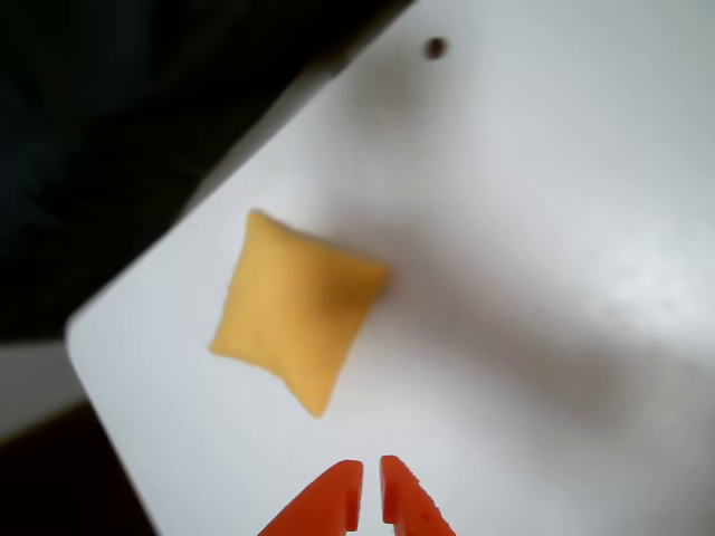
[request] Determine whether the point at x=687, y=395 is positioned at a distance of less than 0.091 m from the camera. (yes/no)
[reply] no
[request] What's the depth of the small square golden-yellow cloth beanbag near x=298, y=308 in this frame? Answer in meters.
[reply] 0.203 m
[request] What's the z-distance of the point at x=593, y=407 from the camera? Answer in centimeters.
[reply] 16.7 cm
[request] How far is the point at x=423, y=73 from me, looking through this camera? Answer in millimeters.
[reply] 178 mm
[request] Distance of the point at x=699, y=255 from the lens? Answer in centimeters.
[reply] 14.7 cm
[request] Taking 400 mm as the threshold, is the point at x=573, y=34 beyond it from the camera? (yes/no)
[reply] no
